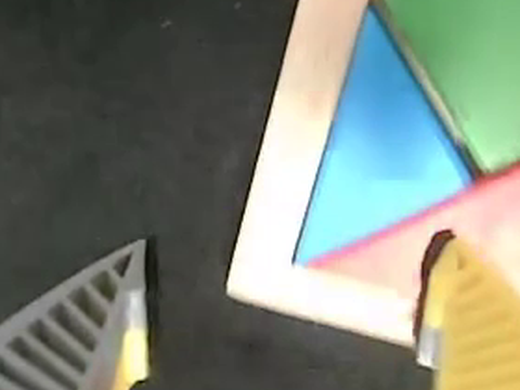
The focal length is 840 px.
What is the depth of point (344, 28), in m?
0.133
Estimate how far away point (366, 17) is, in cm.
13.2
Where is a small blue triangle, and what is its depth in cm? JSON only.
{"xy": [394, 164], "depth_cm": 14.0}
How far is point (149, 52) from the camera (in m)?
0.146
